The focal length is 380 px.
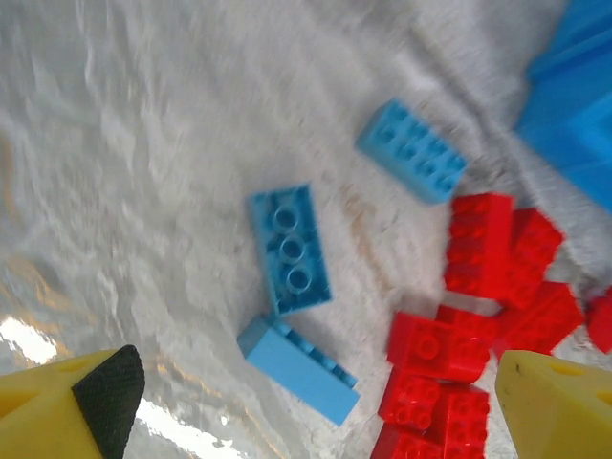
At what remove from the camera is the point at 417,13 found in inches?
9.60

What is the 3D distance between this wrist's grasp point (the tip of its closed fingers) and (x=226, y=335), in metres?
0.12

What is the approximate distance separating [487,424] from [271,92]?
24.5cm

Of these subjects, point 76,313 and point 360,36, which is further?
point 360,36

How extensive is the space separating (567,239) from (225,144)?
0.26m

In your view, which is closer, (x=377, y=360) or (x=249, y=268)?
(x=249, y=268)

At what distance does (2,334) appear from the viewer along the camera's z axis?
0.17m

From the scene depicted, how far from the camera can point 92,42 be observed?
185mm

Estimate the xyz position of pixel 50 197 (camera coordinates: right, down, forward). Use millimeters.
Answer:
(-126, -16, 180)

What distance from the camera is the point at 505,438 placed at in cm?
26.5

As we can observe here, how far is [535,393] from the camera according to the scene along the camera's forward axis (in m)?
0.08

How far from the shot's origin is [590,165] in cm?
23.2

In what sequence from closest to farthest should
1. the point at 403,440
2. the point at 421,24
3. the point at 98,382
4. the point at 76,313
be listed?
the point at 98,382, the point at 76,313, the point at 403,440, the point at 421,24

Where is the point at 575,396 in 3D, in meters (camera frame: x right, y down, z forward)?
(0.047, 0.029, 0.066)

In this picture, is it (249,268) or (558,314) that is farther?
(558,314)

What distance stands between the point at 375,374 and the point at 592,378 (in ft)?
0.57

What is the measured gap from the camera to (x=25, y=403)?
0.232ft

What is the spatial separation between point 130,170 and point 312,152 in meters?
0.10

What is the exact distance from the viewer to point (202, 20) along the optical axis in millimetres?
202

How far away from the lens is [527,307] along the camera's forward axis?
0.812ft

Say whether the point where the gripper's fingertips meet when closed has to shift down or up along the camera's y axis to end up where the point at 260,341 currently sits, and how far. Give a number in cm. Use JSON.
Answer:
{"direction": "down", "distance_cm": 1.9}

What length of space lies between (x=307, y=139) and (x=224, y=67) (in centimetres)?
6.0

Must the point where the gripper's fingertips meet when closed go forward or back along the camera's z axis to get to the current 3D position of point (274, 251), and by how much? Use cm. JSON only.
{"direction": "forward", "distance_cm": 10.2}

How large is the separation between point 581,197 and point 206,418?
0.31 meters

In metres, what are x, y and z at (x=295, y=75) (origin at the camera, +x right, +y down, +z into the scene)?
(-0.009, -0.090, 0.218)

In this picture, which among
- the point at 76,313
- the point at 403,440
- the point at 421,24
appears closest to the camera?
the point at 76,313

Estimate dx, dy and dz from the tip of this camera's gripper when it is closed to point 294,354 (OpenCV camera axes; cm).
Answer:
(-1.0, 2.6, 9.3)
